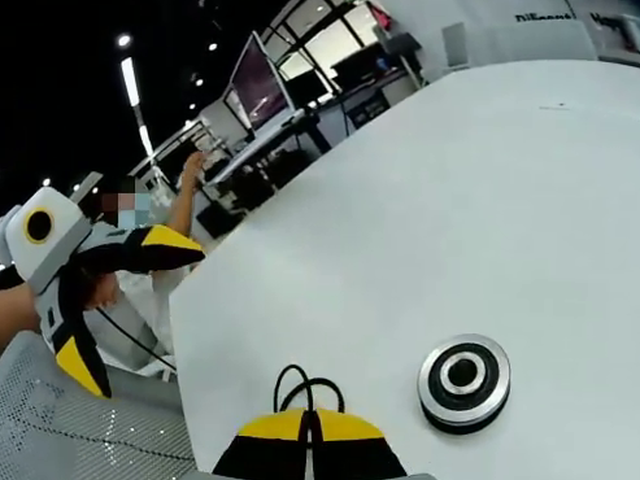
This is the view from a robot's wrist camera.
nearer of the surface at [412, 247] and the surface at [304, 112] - the surface at [412, 247]
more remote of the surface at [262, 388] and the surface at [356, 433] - the surface at [262, 388]
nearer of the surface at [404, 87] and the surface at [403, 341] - the surface at [403, 341]
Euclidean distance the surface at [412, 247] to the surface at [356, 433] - 6.2in
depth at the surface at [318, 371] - 6.4in
